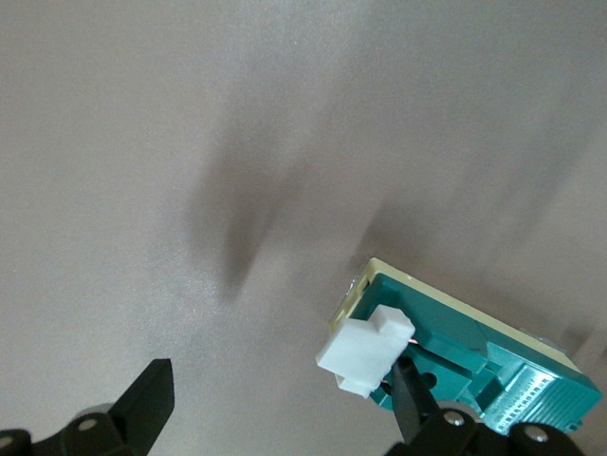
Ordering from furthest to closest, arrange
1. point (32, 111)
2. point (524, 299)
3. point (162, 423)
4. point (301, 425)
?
point (301, 425), point (524, 299), point (32, 111), point (162, 423)

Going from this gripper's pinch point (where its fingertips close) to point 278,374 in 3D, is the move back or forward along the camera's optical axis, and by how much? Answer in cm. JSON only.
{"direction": "forward", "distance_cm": 3.8}

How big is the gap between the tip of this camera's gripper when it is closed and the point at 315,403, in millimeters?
61

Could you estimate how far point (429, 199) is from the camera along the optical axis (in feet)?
0.56

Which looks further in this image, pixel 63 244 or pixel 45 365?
pixel 45 365

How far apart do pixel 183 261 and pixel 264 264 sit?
0.131 ft

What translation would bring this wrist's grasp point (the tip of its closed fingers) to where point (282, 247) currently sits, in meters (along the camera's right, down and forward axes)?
(-0.001, -0.051, 0.014)

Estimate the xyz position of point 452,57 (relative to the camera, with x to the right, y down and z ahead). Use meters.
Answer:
(0.061, -0.071, 0.151)

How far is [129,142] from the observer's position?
6.43 inches

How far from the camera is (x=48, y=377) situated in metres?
0.20

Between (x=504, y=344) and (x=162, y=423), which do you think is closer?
(x=162, y=423)

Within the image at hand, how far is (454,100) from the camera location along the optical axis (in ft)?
0.51

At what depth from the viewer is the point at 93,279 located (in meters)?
0.18

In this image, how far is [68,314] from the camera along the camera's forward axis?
0.628 ft

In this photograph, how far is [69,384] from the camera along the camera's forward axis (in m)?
0.20

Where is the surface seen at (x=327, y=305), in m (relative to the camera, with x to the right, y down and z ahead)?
(0.011, 0.039, 0.188)

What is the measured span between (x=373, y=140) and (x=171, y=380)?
0.435ft

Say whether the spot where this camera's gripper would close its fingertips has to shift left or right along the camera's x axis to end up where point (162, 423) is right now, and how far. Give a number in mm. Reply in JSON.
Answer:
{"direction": "left", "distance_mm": 44}

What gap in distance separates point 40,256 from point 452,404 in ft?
0.69

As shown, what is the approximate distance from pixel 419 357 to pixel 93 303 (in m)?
0.16

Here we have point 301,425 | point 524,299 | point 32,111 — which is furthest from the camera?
point 301,425

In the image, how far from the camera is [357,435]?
215 millimetres

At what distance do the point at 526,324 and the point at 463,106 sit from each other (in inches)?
4.64

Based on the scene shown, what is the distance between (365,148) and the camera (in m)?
0.16

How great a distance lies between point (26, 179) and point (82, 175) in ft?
0.09

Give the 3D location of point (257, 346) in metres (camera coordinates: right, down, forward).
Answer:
(-0.026, 0.062, 0.196)
